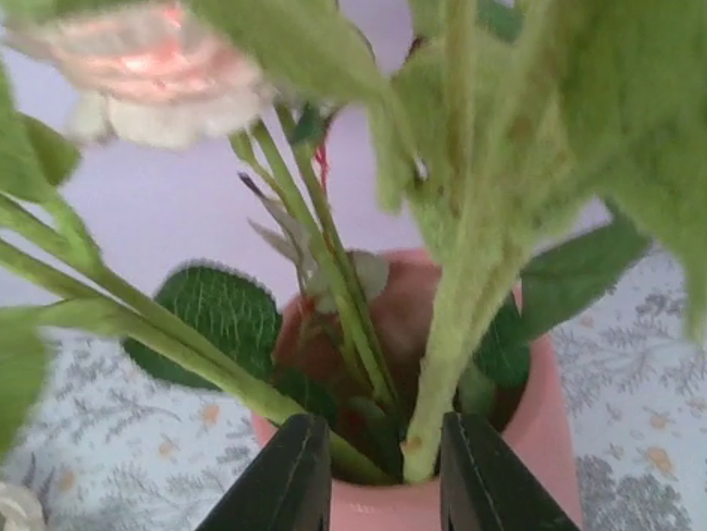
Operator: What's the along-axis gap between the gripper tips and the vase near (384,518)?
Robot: 4 cm more.
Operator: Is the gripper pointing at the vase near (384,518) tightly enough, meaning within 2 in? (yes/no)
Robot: No.
